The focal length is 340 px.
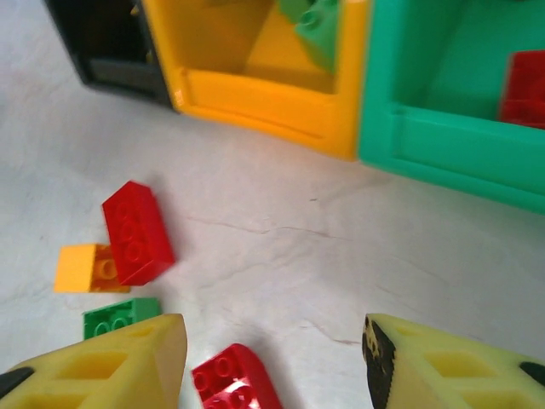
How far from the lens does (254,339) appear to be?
0.603ft

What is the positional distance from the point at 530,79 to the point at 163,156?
0.220 m

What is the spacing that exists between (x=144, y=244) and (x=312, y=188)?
11.2 cm

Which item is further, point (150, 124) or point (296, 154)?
point (150, 124)

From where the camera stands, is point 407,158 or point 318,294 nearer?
point 407,158

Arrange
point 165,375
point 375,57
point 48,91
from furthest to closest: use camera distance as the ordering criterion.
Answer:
point 48,91 → point 375,57 → point 165,375

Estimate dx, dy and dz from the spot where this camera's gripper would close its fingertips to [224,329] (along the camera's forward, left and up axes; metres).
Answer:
(0.101, 0.027, -0.037)

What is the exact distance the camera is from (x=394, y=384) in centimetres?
7.1

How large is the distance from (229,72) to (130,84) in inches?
2.84

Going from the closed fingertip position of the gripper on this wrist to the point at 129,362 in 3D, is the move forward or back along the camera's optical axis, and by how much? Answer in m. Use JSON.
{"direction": "back", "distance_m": 0.027}

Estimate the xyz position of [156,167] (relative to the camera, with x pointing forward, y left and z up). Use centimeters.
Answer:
(25.3, 8.5, 2.9)

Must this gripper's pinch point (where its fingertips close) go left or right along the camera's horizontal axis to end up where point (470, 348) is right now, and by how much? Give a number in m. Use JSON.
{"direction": "right", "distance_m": 0.040}

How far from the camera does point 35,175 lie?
0.335 metres

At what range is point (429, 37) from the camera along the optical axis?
13.8 centimetres

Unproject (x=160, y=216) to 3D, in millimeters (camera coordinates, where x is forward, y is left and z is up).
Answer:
(229, 74, -8)

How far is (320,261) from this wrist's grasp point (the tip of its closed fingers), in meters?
0.088

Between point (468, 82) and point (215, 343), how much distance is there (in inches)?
7.55

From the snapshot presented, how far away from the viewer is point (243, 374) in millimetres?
164

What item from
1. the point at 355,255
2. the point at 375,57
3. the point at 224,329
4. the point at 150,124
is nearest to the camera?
the point at 375,57

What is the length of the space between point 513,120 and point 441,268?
0.067 meters

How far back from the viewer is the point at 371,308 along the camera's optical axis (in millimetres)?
159

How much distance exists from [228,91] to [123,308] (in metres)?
0.150

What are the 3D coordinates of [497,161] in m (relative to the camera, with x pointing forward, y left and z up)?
(0.114, -0.079, 0.015)

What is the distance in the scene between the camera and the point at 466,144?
11.7 cm

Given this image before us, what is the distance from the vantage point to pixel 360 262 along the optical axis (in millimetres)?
167

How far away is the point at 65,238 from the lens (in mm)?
286

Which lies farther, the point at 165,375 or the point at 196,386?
the point at 196,386
